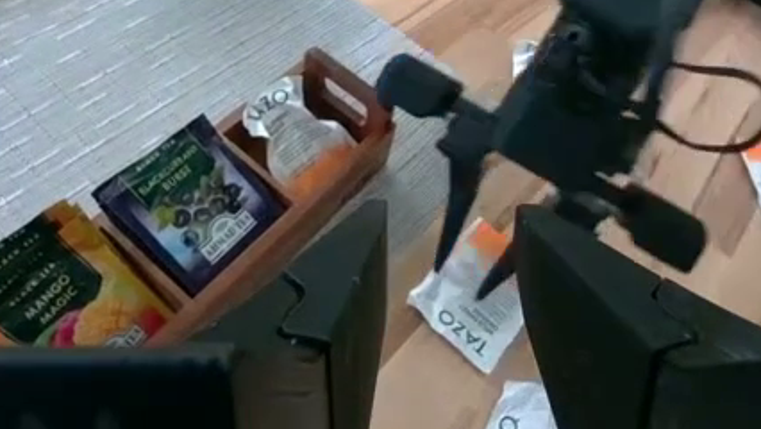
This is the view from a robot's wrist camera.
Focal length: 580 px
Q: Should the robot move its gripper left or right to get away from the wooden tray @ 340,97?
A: Right
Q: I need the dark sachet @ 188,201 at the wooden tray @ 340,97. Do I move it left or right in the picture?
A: Right
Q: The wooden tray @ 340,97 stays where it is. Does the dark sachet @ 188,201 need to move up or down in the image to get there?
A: Up
